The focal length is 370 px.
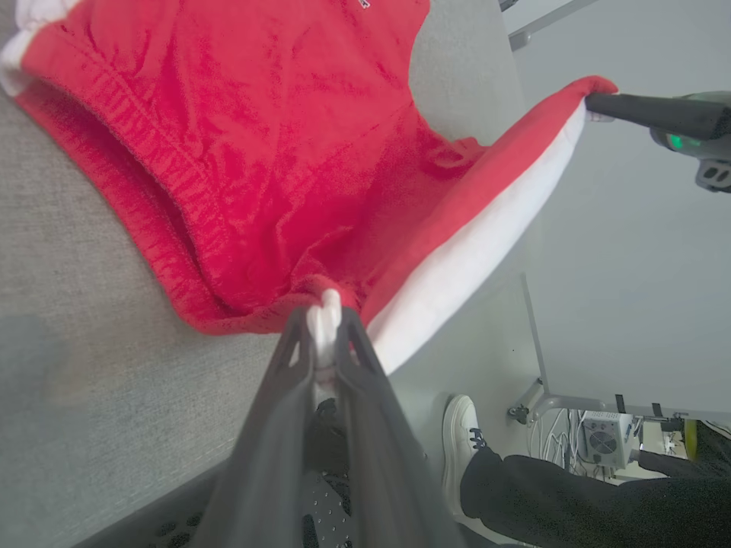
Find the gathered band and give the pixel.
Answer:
(323, 320)

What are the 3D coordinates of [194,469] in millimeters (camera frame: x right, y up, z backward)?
(-78, -89, -165)

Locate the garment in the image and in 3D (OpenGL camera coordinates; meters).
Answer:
[271,151], at (-0.047, 0.061, -0.183)

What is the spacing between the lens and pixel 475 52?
468 millimetres

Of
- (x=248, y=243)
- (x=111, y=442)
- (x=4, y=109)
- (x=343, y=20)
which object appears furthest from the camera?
(x=343, y=20)

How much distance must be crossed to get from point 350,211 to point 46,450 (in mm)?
178

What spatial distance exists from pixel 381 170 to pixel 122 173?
6.15 inches

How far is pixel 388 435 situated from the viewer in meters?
0.063

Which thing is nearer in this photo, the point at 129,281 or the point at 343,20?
the point at 129,281

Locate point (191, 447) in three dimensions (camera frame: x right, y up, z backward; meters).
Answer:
(-0.079, -0.079, -0.165)

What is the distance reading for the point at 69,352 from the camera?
0.414ft

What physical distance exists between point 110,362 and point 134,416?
1.01 inches

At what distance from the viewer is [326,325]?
0.089 metres

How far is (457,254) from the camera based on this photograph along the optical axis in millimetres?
142

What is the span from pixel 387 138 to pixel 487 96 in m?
0.291

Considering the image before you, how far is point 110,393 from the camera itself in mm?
137

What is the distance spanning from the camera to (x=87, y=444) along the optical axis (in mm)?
132

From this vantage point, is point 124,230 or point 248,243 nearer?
point 124,230

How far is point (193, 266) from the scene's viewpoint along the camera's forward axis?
15.9cm
